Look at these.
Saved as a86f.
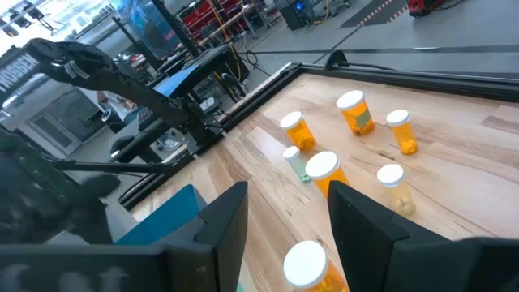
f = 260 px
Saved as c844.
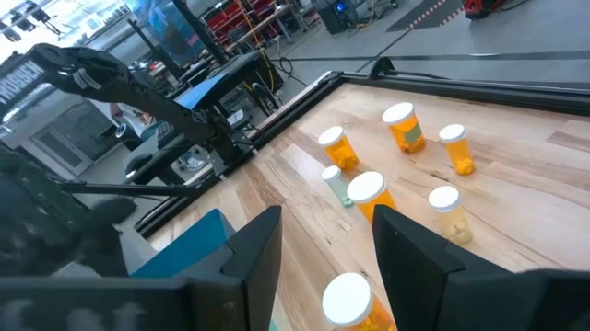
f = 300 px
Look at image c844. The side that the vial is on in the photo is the right.
